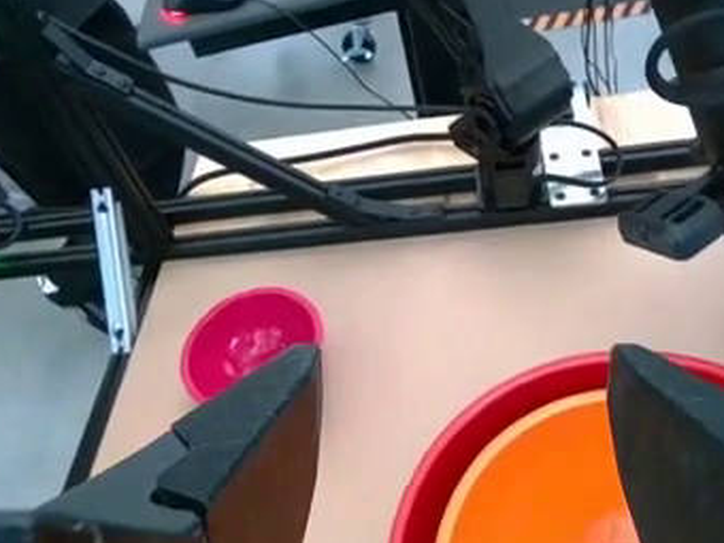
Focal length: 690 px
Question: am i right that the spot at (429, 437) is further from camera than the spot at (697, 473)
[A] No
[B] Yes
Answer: [B] Yes

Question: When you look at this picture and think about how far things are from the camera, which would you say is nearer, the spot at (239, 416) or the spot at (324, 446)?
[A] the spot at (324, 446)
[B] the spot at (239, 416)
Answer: [B] the spot at (239, 416)

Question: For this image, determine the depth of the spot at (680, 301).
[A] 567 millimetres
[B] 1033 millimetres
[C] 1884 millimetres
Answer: [A] 567 millimetres

